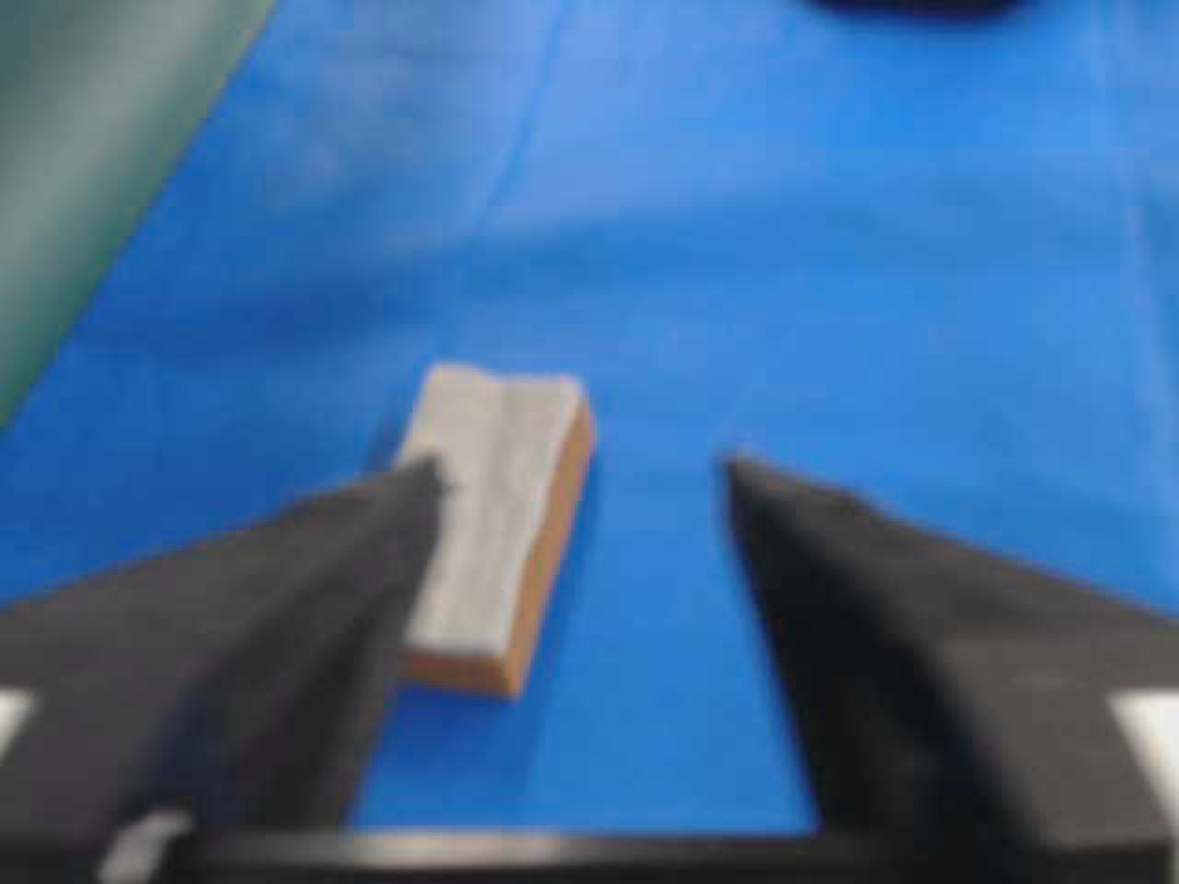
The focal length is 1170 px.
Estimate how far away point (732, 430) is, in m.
0.412
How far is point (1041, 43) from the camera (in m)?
0.546
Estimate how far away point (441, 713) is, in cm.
35.2
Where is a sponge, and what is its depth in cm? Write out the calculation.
Location: (489, 525)
Edge pixels: (453, 688), (507, 376)
Span in pixels = √((507 - 453)² + (688 - 376)²) = 317 px
True span ≈ 10.5 cm
Distance = focal length · true span / span in pixels = 1170 · 10.5 / 317 = 38.8 cm
